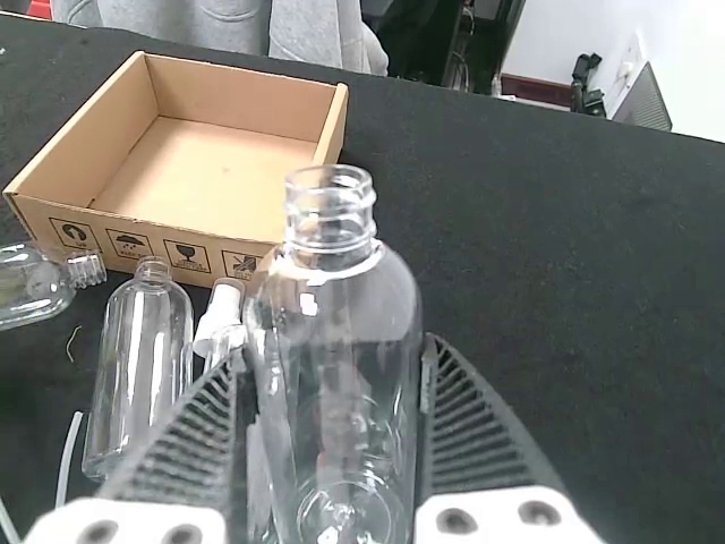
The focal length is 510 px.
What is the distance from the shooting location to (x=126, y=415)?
227 millimetres

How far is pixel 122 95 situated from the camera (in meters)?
0.344

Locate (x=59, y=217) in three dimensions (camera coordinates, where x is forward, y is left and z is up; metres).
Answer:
(0.270, 0.154, 0.026)

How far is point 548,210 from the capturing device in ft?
1.157

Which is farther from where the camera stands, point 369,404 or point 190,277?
point 190,277

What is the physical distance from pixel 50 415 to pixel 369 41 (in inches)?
24.00

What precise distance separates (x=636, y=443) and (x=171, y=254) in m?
0.257

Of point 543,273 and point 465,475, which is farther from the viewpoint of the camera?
point 543,273

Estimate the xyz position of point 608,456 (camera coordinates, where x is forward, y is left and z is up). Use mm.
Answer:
(251, -124, -92)

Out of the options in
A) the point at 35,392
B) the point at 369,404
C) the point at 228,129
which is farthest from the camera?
the point at 228,129

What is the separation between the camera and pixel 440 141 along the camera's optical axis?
0.392 meters

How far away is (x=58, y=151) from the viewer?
292 millimetres

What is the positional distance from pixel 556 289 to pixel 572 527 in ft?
0.827

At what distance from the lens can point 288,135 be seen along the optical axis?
38.6 centimetres

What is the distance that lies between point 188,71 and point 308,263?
1.000ft

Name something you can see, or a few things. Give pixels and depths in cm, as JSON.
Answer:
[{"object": "bottle", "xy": [335, 319], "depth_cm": 11.1}]

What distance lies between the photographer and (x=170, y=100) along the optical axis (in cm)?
38.2

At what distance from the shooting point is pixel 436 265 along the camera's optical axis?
317 mm
